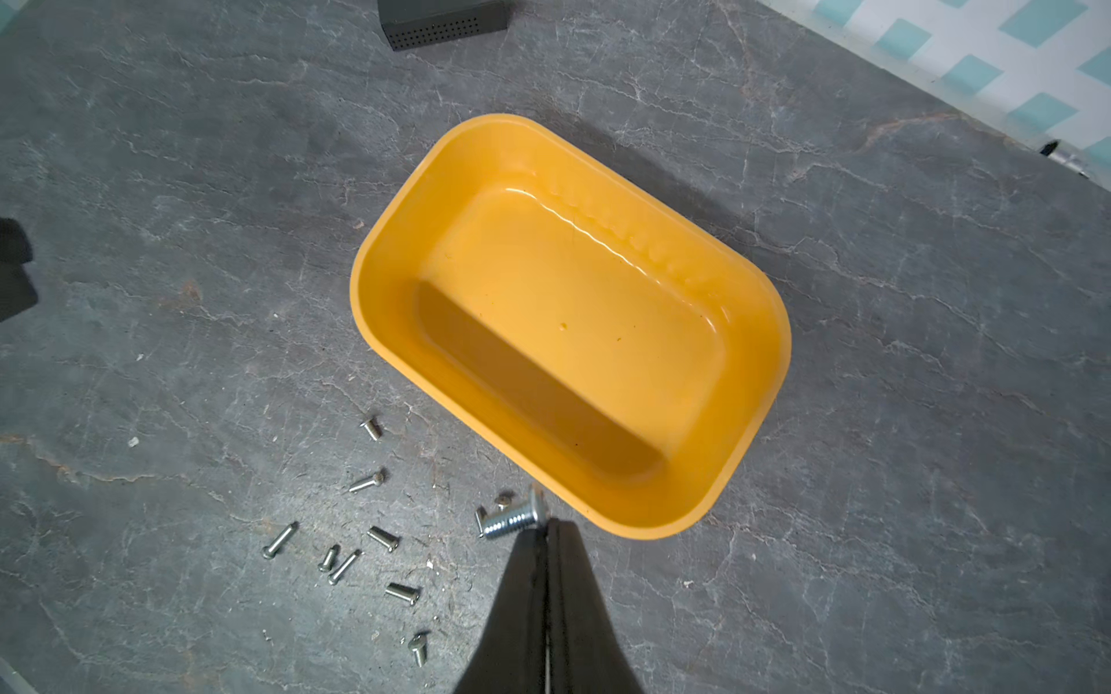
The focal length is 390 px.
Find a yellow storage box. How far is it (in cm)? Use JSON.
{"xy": [570, 287], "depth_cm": 29.3}
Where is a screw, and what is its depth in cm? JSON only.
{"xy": [511, 517], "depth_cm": 25.9}
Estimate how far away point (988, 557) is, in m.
0.26
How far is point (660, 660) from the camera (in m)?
0.26
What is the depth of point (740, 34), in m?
0.33
